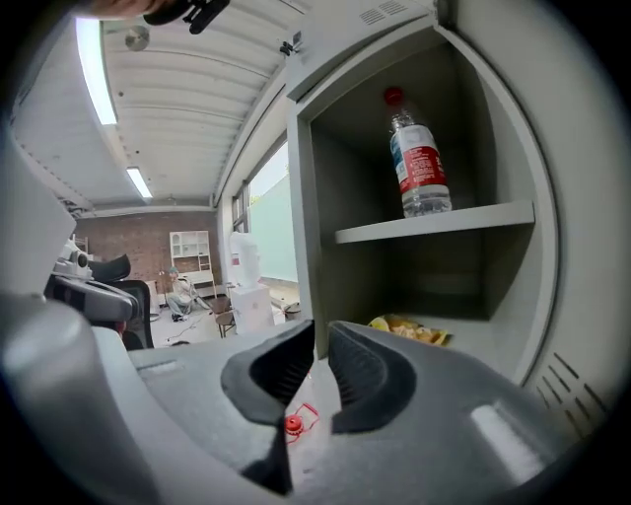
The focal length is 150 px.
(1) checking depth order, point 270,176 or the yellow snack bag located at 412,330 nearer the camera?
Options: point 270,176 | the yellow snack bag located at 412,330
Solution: the yellow snack bag located at 412,330
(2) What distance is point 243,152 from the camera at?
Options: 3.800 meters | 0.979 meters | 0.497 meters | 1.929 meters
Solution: 1.929 meters
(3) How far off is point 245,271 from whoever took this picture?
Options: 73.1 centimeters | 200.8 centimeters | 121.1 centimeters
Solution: 121.1 centimeters
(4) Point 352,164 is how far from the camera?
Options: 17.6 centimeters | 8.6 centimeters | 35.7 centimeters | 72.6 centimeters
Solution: 35.7 centimeters
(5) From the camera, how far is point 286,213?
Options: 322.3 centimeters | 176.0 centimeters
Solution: 176.0 centimeters
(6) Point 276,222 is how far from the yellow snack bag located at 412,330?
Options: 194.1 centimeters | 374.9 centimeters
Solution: 194.1 centimeters
